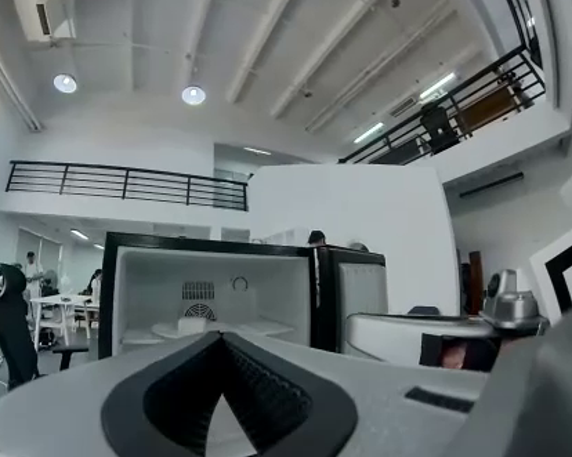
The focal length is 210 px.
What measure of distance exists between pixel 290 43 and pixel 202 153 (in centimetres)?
332.4

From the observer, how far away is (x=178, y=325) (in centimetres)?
34.7

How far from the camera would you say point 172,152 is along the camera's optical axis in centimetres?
430.4

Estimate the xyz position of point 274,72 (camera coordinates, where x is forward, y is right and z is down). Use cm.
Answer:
(454.6, -8.3, -384.2)

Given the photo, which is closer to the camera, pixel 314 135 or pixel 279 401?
pixel 279 401

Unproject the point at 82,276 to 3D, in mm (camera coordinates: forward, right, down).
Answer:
(3465, -4907, 1232)

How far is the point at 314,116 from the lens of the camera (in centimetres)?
620.5

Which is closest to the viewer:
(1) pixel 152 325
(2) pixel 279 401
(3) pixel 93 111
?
(2) pixel 279 401

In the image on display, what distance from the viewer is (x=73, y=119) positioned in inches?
115.80

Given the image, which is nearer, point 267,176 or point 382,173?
point 382,173

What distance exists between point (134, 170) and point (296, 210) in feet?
11.853

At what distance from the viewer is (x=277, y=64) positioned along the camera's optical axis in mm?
4328

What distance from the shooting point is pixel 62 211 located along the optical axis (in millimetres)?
2683

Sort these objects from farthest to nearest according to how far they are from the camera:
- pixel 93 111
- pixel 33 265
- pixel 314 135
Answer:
pixel 314 135, pixel 93 111, pixel 33 265

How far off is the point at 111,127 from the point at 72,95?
1568 mm

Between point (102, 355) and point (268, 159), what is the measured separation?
631.7cm

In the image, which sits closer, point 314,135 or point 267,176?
point 267,176

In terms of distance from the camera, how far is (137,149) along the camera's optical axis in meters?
3.840

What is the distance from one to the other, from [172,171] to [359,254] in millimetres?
4841

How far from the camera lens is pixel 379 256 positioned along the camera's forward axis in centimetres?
68.9

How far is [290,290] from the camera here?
1.574 ft

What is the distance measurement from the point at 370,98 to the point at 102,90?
23.853 ft

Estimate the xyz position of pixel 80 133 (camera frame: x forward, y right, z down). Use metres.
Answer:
(3.047, -4.527, -2.339)
